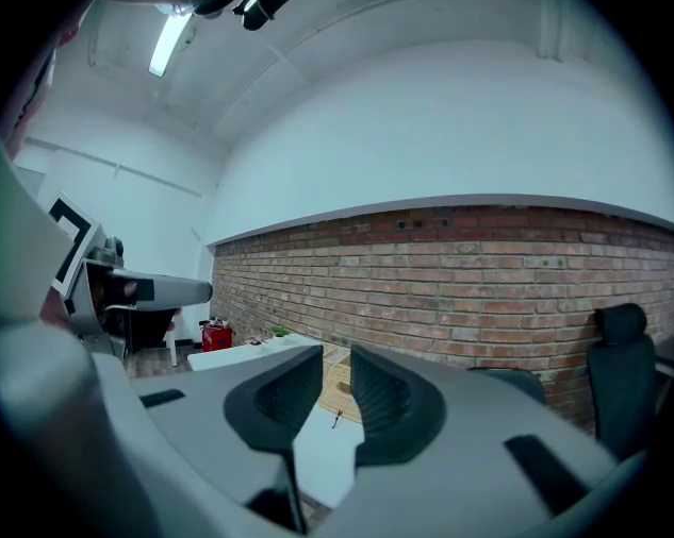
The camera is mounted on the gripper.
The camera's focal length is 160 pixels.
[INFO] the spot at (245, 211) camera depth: 120.4 centimeters
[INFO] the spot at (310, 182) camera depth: 83.2 centimeters
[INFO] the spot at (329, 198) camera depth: 74.8 centimeters
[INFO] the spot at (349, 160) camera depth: 71.0 centimeters
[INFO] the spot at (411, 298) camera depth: 63.8 centimeters
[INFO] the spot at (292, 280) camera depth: 100.4 centimeters
